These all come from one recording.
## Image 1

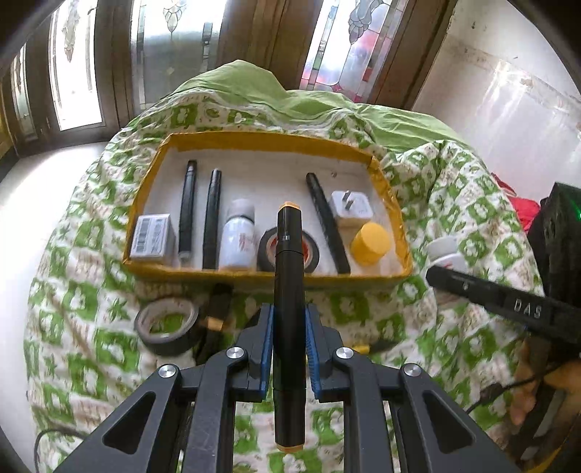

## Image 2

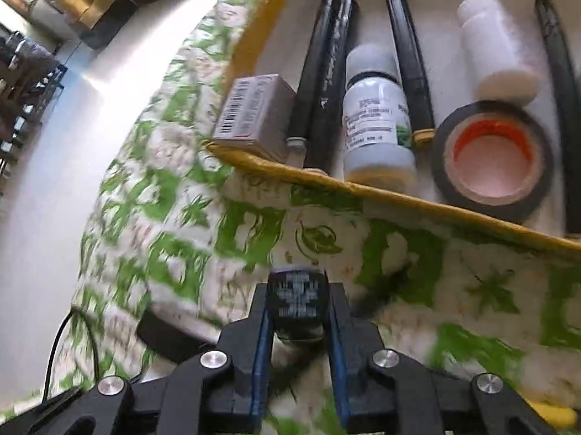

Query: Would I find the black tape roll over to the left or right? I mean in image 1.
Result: left
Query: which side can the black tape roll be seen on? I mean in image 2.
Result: right
